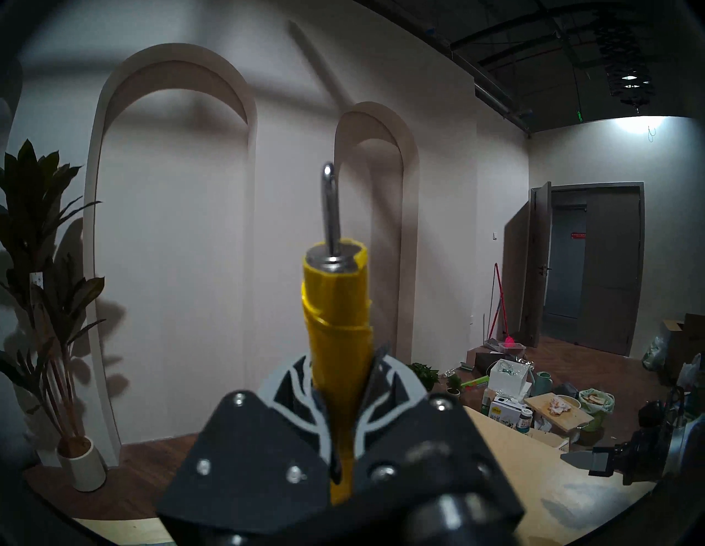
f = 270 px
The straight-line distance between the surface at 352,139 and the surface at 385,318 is 1.45 metres.
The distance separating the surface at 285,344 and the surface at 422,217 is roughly 1.43 metres.
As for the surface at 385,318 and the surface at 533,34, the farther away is the surface at 533,34.
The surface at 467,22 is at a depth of 3.16 metres.
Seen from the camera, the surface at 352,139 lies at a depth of 1.95 metres.
